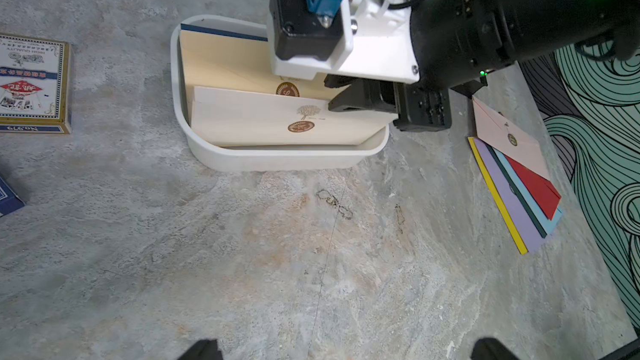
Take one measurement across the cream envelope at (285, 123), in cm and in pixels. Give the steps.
Physical size ≈ 19.0 cm
Edges: (190, 114), (375, 133)
Size in pixels = sqrt((375 - 190)^2 + (133 - 114)^2) = 186 px
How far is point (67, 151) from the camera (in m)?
0.266
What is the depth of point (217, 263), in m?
0.290
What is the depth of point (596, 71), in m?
0.687
